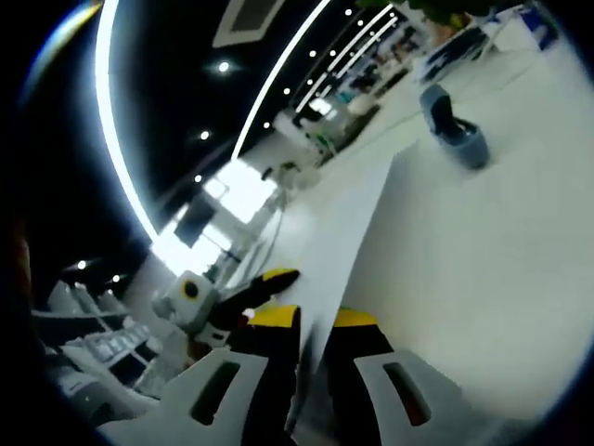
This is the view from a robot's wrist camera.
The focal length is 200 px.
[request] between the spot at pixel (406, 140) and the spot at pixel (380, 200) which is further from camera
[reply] the spot at pixel (406, 140)
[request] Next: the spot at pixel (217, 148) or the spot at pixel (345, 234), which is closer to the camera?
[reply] the spot at pixel (345, 234)
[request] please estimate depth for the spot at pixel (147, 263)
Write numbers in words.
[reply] three hundred thirty-seven centimetres
